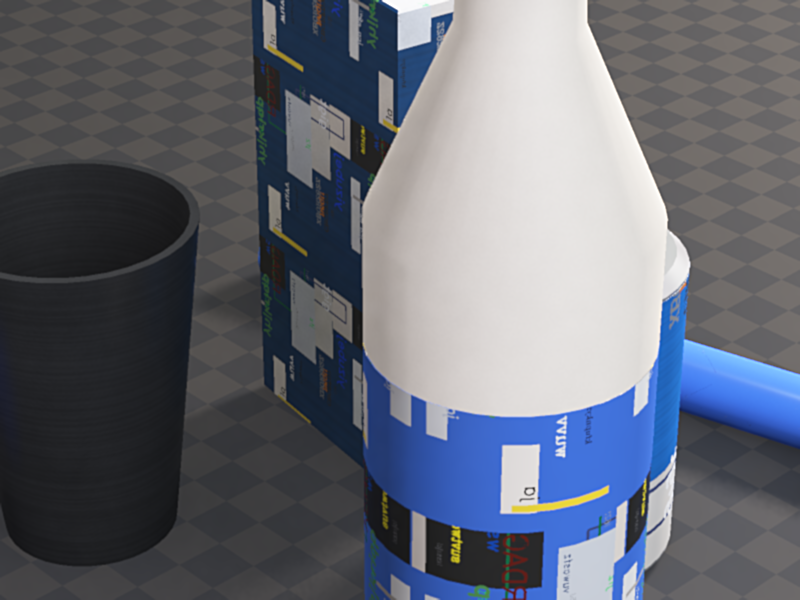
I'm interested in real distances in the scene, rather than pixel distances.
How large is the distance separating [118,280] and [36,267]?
8.2 centimetres

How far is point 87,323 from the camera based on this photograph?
0.70m

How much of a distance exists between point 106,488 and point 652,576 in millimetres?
179

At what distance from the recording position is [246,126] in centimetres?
104.7

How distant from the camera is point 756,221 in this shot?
970 mm

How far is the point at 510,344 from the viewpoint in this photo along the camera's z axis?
55.5 cm

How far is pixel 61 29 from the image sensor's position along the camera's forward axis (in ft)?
3.74

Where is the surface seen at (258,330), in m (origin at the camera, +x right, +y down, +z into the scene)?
(-0.054, 0.012, 0.893)

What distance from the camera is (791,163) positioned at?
40.01 inches

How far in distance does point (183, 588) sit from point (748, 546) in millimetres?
187

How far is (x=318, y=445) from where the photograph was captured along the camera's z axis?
2.704 feet

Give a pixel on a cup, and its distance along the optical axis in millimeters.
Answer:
(93,356), 712 millimeters

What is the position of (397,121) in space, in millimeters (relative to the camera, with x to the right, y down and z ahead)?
(-1, -56, 724)

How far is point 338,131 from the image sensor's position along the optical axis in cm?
75.7

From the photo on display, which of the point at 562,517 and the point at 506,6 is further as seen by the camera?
the point at 562,517

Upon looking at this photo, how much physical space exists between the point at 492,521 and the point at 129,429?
189mm

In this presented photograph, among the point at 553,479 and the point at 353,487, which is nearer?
the point at 553,479

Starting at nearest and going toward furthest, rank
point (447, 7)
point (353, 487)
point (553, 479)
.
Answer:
1. point (553, 479)
2. point (447, 7)
3. point (353, 487)
